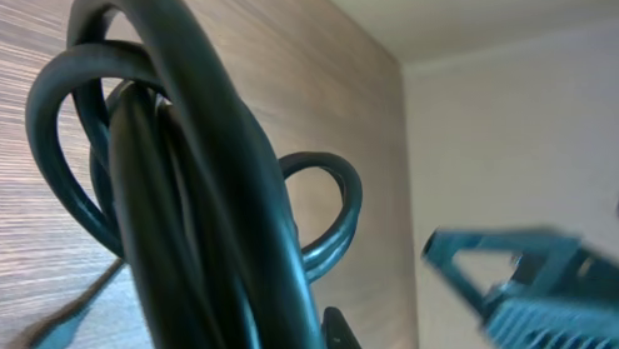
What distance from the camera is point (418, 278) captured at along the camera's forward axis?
90.8cm

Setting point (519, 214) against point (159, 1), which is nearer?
point (159, 1)

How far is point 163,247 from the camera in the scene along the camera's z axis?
58 millimetres

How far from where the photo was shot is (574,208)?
0.763 metres

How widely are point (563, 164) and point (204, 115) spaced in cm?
87.8

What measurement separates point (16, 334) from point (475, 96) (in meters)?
0.865

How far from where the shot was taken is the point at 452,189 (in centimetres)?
88.5

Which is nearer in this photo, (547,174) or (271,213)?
(271,213)

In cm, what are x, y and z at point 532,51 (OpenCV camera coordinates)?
(44.5, -24.5, 81.9)

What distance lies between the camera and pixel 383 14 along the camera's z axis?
0.727 meters

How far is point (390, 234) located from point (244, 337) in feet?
2.560

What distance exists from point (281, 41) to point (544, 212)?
0.605 metres

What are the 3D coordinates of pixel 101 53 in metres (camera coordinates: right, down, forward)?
(-0.038, -0.022, 0.074)

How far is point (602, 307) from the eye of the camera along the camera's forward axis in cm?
13.6

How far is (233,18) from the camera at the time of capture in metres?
0.462

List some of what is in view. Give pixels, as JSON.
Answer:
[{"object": "looped cables", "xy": [201, 232]}]

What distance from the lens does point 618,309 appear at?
0.136 metres
